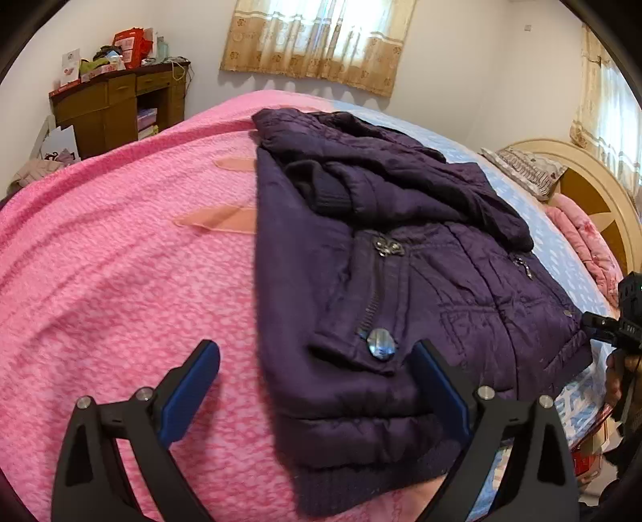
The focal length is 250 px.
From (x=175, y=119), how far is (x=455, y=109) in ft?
8.348

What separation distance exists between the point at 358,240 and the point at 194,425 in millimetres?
148

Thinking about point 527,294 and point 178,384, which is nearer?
point 178,384

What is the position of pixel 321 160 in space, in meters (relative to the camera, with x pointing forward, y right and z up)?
(0.208, 0.006, 0.105)

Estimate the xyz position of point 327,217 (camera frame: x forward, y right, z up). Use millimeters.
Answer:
(181, 10, 43)

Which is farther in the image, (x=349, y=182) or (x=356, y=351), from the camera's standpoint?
(x=349, y=182)

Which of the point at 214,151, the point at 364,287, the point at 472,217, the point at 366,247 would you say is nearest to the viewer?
the point at 364,287

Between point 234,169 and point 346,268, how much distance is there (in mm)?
179

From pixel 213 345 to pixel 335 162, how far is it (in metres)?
0.181

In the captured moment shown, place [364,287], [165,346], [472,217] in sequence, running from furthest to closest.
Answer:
1. [472,217]
2. [364,287]
3. [165,346]

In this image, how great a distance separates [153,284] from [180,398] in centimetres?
8.4

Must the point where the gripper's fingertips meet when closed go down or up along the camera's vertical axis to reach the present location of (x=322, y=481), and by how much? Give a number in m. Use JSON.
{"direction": "down", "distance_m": 0.049}

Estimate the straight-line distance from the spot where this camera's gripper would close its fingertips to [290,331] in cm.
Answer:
3.0

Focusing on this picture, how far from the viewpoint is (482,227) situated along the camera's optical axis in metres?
0.219

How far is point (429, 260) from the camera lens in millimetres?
167

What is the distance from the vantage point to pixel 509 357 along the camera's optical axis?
11.5 cm

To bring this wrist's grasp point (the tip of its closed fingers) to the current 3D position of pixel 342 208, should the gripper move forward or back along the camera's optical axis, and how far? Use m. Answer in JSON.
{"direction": "forward", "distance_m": 0.050}

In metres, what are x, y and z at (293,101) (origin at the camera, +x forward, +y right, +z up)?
(0.790, -0.080, 0.678)

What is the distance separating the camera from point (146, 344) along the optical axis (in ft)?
0.328

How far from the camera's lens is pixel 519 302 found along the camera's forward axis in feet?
0.467

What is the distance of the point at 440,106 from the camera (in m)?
1.683

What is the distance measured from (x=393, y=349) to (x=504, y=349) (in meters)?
0.087

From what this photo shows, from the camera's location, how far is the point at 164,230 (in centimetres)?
15.6

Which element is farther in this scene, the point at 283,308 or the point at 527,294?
the point at 527,294

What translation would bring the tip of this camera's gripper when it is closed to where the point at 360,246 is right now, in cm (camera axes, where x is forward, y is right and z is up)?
(3.1, 3.0, 5.4)

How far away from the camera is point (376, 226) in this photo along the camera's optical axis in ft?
0.625

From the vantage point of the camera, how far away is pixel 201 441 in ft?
0.258
